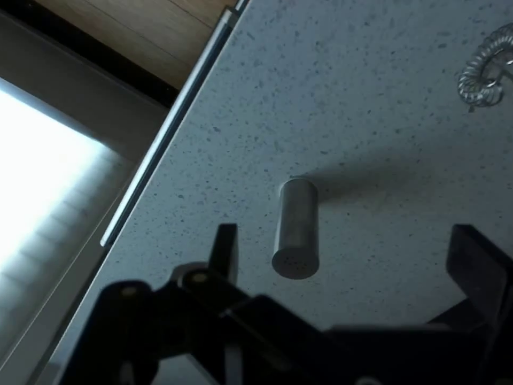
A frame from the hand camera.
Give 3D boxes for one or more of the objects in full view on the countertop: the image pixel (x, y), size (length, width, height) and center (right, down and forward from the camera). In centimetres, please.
- silver metal cylinder: [295, 255]; [3.0, 2.8, 8.1]; [3.1, 2.1, 29.1] cm

